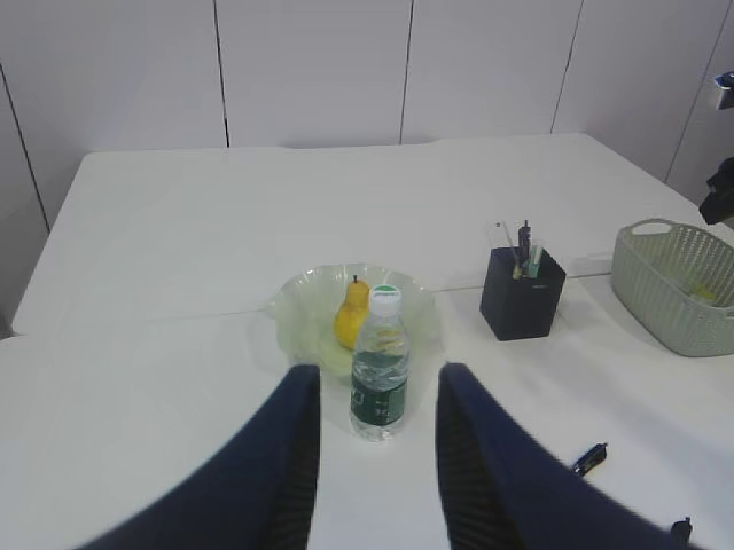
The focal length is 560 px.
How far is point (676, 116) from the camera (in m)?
1.46
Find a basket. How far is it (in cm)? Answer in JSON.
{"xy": [661, 258], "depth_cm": 88.5}
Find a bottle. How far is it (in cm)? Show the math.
Location: (381, 358)
Edge pixels: (354, 360), (407, 365)
Apparent size = sqrt((407 - 354)^2 + (365 - 360)^2) = 53 px
Real size ≈ 5.4 cm
Depth = focal length * real size / apparent size = 560 * 5.4 / 53 = 57.1 cm
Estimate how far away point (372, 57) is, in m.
1.22
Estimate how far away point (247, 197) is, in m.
1.08
